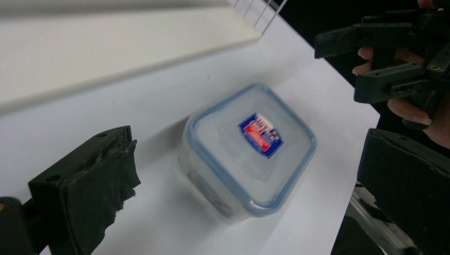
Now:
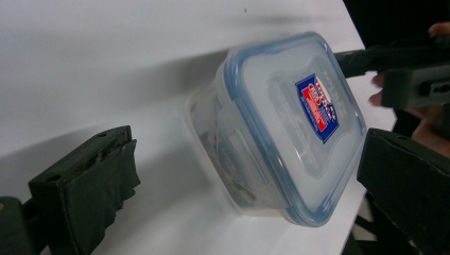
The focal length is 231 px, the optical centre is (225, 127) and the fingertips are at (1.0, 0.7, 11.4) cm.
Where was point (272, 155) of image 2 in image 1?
[225, 176]
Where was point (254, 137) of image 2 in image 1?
[210, 168]
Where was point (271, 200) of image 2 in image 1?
[234, 204]
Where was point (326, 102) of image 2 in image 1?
[268, 129]
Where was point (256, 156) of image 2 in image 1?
[215, 179]
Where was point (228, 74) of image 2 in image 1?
[187, 135]
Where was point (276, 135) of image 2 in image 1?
[226, 162]
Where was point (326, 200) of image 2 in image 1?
[276, 195]
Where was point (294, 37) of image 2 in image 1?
[235, 94]
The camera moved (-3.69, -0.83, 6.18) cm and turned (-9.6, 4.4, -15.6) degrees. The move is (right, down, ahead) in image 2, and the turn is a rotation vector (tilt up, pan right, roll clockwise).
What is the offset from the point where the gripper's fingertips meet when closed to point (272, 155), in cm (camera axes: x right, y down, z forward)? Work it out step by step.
In image 1: (225, 176)
Lens distortion: small
Without the rotation = (225, 176) rotated by (9.6, -4.4, 15.6) degrees = (200, 133)
Parallax in x = 200 - 272 = -72 px
Pixels from centre = 200 - 225 = -25 px
Depth = (focal length * move right - pixels from centre * move ahead) / parallax = (231 * (-3.69) - (-25) * 6.18) / (-72) = (-852.39 - (-154.5)) / (-72) = -697.89 / (-72) = 9.7 cm
Right of the camera = (x - centre x) * depth / focal length = (272 - 225) * 9.7 / 231 = 2.0 cm
Down from the camera = (y - centre y) * depth / focal length = (155 - 127) * 9.7 / 231 = 1.2 cm
From the fingertips = (right, down, depth) - fingertips = (2.0, 1.2, 9.7) - (1.0, 0.7, 11.4) = (1.0, 0.5, -1.7) cm
Would the fingertips close on that exact spot? yes
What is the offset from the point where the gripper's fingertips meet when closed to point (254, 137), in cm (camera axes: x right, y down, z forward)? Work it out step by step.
In image 1: (210, 168)
Lens distortion: small
Without the rotation = (210, 168) rotated by (9.6, -4.4, 15.6) degrees = (187, 122)
Parallax in x = 187 - 254 = -67 px
Pixels from centre = 187 - 225 = -38 px
Depth = (focal length * move right - pixels from centre * move ahead) / parallax = (231 * (-3.69) - (-38) * 6.18) / (-67) = (-852.39 - (-234.84)) / (-67) = -617.55 / (-67) = 9.2 cm
Right of the camera = (x - centre x) * depth / focal length = (254 - 225) * 9.2 / 231 = 1.2 cm
Down from the camera = (y - centre y) * depth / focal length = (137 - 127) * 9.2 / 231 = 0.4 cm
From the fingertips = (right, down, depth) - fingertips = (1.2, 0.4, 9.2) - (1.0, 0.7, 11.4) = (0.2, -0.3, -2.2) cm
Would the fingertips close on that exact spot? yes
